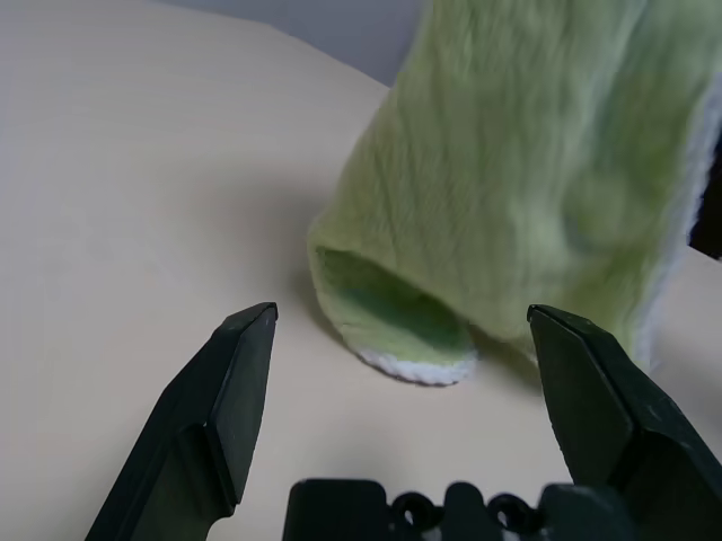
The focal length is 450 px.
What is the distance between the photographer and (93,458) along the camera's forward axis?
0.163 meters

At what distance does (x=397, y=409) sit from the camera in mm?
221

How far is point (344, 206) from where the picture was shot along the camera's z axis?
0.216 m

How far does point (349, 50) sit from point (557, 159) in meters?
0.997

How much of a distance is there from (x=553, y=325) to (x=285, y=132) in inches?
18.68

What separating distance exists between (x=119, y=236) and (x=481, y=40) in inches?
9.13

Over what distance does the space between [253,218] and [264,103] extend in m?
0.312

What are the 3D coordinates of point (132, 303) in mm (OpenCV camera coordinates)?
(-119, 14, 233)

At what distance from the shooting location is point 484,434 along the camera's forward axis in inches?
8.99

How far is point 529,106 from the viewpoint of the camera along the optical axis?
0.170 m

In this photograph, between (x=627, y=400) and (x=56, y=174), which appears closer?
(x=627, y=400)

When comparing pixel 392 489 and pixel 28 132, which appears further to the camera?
pixel 28 132

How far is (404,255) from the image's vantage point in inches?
8.63

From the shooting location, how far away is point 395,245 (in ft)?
0.713

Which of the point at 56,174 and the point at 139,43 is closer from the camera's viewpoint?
the point at 56,174

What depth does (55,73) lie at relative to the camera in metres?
0.448

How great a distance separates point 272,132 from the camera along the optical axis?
51.2 cm

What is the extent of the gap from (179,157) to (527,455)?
35.1cm

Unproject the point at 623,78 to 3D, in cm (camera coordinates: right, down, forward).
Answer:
(9.9, -7.5, 16.6)

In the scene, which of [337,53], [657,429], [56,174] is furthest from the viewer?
[337,53]

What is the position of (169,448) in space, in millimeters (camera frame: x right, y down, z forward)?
(-29, 27, 68)

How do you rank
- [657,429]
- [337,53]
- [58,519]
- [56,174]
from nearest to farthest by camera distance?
[657,429] → [58,519] → [56,174] → [337,53]

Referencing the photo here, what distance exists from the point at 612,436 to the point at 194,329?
7.93 inches
